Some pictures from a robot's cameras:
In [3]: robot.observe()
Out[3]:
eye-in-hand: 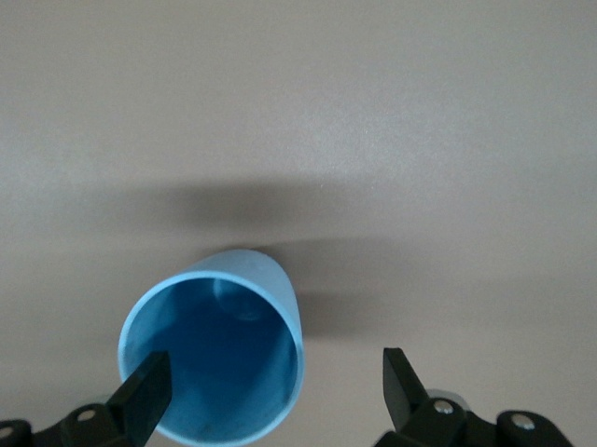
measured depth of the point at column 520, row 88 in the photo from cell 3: 23.4 cm
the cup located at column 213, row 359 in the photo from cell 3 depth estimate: 21.2 cm
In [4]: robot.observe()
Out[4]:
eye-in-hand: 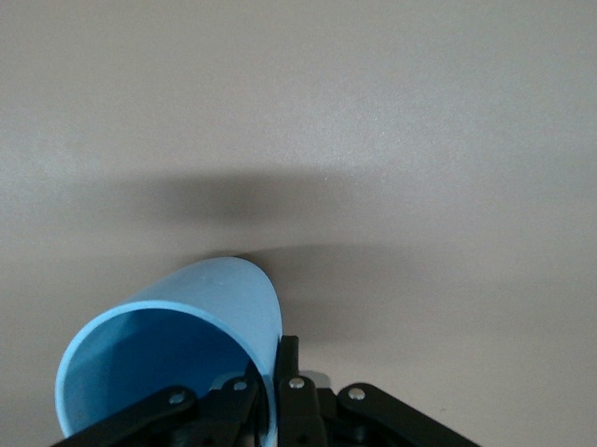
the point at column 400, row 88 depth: 21.2 cm
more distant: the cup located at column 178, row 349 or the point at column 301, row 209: the point at column 301, row 209
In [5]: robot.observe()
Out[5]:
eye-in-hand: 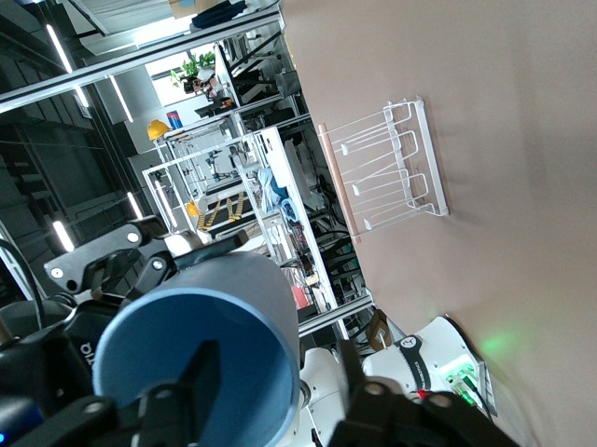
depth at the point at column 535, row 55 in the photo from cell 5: 40.4 cm
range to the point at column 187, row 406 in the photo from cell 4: 10.6 cm
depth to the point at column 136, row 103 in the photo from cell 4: 21.6 cm
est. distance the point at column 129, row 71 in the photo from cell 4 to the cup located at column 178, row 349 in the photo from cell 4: 16.4 cm
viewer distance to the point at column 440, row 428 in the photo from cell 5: 9.6 cm
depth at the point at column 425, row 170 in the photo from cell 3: 24.2 cm
